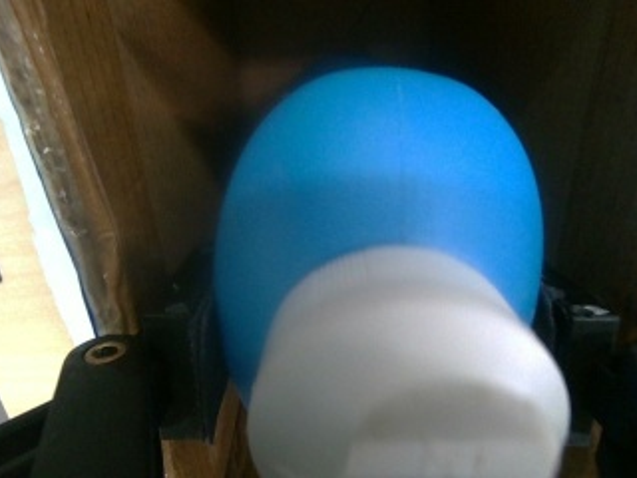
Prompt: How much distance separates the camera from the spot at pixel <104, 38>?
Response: approximately 0.073 m

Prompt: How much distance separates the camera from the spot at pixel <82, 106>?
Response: approximately 0.065 m

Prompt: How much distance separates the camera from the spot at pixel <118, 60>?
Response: approximately 0.078 m

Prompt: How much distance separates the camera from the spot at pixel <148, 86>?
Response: approximately 0.092 m

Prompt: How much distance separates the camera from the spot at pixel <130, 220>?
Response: approximately 0.068 m

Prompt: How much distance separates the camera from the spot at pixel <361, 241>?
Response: approximately 0.068 m

